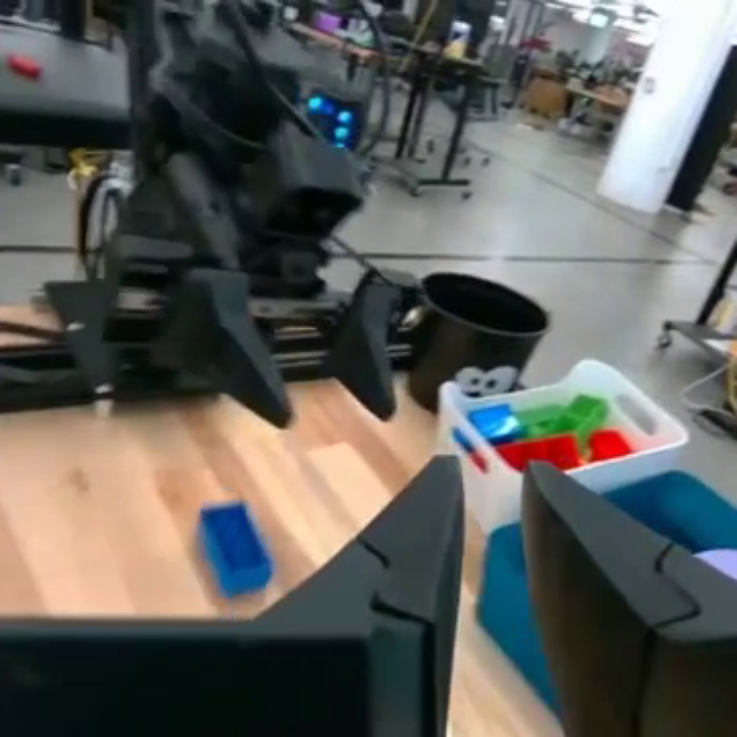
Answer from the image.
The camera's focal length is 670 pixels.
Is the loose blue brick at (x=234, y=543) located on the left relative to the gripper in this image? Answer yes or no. Yes
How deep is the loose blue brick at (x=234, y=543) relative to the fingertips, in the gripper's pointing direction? 29.4 cm
